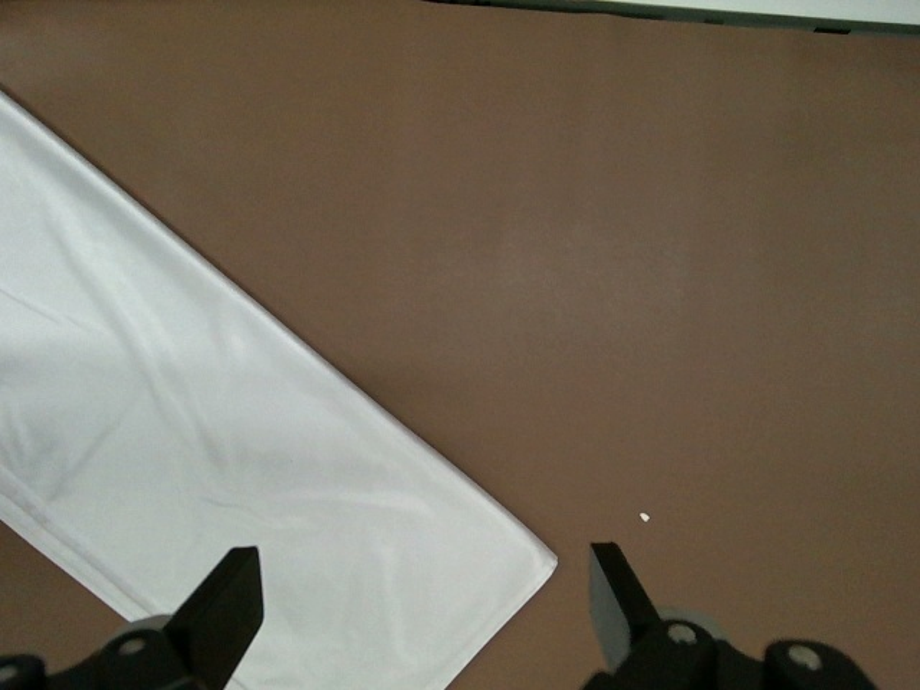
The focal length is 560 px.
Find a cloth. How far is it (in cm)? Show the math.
Pixel: (177, 431)
Opposite edges: (74, 576), (282, 326)
Span in pixels = √((282 - 74)² + (576 - 326)²) = 325 px
True span ≈ 34.2 cm
Depth = focal length · true span / span in pixels = 560 · 34.2 / 325 = 58.9 cm
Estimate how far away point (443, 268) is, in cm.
56.0
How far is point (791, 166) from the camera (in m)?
0.56
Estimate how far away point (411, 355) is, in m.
0.56
